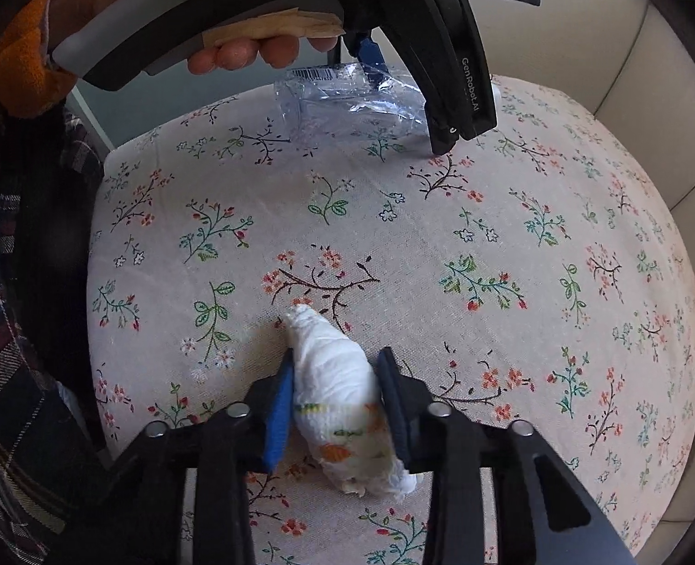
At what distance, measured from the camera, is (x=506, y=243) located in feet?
0.503

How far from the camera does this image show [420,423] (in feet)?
0.244

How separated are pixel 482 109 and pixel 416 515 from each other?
18.8 cm

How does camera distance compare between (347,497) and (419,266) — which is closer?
(347,497)

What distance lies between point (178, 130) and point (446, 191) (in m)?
0.225

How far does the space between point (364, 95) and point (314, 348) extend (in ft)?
0.502

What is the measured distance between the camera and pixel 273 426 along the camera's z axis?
0.072 metres

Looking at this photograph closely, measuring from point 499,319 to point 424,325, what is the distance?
45 mm

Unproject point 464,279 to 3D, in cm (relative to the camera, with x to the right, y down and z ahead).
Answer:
(6.3, -0.2, 14.3)

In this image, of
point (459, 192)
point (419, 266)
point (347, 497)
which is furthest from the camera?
point (459, 192)

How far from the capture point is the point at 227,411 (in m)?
0.073

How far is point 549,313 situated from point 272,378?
15.6cm

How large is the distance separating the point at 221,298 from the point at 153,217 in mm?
86

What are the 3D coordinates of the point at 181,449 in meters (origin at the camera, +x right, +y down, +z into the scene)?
(-0.047, 0.047, 0.059)

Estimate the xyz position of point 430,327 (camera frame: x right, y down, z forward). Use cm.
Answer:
(4.0, 2.2, 13.3)

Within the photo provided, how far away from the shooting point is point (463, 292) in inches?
5.54

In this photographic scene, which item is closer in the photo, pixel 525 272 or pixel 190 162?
pixel 525 272

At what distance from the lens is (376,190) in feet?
0.537

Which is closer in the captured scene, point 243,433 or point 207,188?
point 243,433

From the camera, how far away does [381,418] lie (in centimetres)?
9.3

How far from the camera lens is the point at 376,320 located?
0.133 m

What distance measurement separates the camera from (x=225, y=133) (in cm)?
18.4

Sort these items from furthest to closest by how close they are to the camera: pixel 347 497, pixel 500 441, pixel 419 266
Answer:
pixel 419 266 → pixel 347 497 → pixel 500 441
